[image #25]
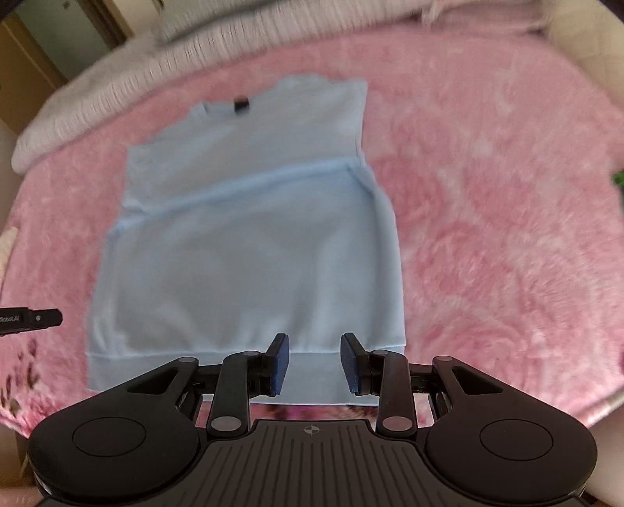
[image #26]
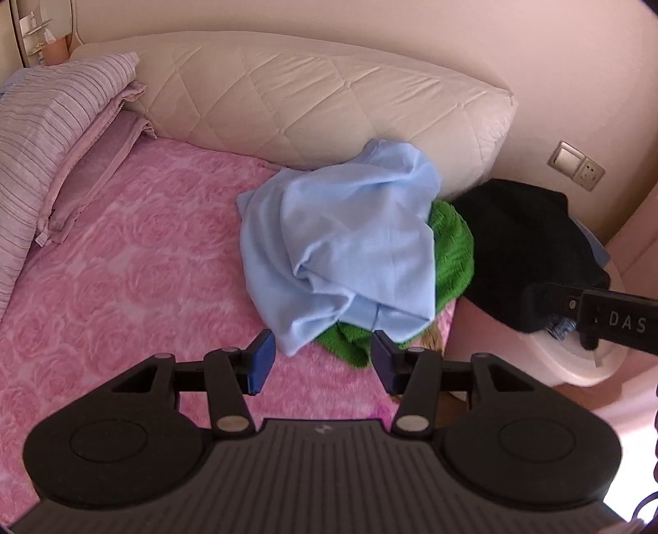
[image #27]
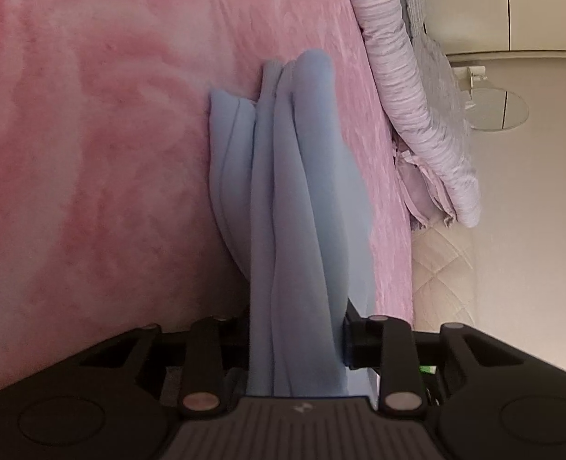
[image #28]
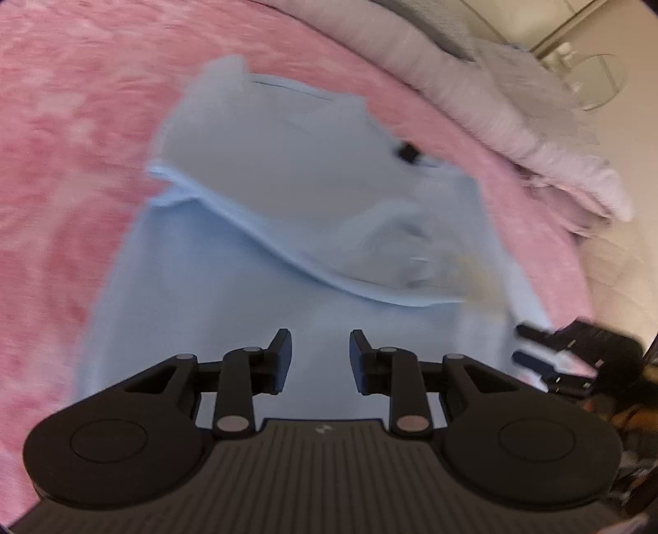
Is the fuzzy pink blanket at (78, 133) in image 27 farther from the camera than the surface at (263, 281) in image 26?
no
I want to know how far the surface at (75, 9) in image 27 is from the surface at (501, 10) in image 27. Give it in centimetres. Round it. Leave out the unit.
257
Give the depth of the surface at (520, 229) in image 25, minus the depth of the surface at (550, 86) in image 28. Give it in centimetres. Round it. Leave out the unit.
-38
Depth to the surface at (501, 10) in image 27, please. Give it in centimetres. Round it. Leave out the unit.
163
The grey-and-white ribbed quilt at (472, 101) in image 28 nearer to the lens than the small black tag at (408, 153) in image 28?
no
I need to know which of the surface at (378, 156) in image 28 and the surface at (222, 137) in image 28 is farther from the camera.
surface at (378, 156) in image 28
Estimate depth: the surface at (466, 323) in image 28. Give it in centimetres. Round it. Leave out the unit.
33
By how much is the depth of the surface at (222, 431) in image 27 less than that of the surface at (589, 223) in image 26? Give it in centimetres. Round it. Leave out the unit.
61
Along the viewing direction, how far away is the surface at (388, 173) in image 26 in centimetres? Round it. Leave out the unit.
50
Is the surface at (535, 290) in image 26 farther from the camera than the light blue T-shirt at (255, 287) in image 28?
yes
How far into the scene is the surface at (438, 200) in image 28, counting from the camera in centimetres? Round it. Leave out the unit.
40
